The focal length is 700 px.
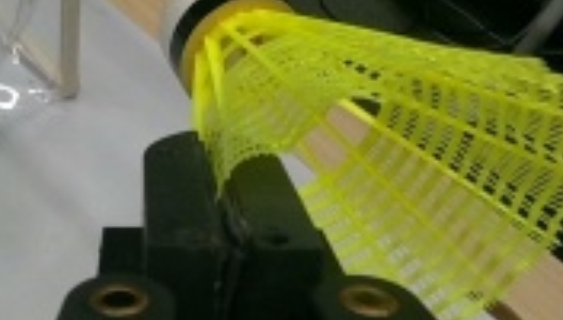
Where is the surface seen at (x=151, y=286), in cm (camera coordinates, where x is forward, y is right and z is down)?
(7.3, -1.4, 1.3)

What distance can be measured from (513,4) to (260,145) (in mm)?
1880

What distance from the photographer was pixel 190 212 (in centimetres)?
8.2

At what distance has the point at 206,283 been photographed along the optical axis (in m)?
0.077

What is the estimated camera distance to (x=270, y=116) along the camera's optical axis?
10.4 cm

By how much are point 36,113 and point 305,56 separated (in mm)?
286

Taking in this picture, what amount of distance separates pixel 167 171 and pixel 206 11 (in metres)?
0.035

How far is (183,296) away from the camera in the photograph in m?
0.077

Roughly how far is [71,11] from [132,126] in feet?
0.239

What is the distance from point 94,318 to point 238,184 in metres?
0.031

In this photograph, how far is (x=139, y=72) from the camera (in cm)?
40.3

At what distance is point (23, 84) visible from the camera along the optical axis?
0.366 meters

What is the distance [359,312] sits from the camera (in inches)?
2.89

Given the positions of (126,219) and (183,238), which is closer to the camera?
(183,238)

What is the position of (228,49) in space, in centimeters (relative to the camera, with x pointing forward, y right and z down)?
(10.6, -0.8, -1.7)

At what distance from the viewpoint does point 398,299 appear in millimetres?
75

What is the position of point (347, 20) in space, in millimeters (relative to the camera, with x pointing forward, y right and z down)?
(1629, 141, -316)

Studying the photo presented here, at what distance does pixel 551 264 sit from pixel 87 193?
27.1cm

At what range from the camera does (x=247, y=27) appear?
105 mm

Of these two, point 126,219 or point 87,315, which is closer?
point 87,315
